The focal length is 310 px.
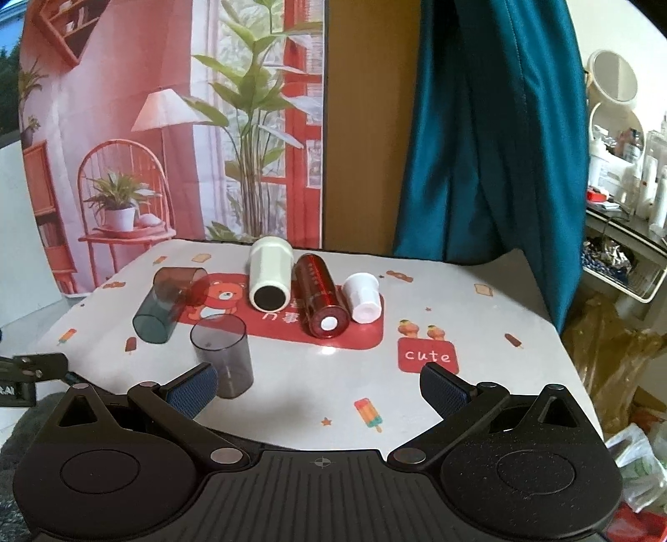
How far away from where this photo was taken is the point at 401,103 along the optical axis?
58.4 cm

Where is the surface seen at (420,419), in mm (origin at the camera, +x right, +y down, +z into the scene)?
(123, 160, 353)

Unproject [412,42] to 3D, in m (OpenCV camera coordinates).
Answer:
(0.195, -0.537, 0.490)

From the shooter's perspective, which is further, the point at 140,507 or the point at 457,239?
the point at 457,239

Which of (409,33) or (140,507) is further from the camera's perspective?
(409,33)

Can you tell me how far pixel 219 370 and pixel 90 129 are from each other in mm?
1008

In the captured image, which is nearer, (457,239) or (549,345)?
(549,345)

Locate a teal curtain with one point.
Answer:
[492, 138]

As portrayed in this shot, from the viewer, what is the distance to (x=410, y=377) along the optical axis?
1.359ft

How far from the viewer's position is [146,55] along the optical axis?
622 millimetres

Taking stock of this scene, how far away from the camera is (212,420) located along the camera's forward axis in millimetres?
344

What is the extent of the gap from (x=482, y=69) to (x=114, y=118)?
1.029m

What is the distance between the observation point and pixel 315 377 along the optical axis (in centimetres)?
41.6

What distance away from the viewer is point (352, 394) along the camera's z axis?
39.1cm

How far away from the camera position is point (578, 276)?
1.400 ft

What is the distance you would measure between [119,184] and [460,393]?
1135mm

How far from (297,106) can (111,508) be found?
0.921 m

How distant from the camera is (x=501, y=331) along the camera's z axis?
0.494 metres
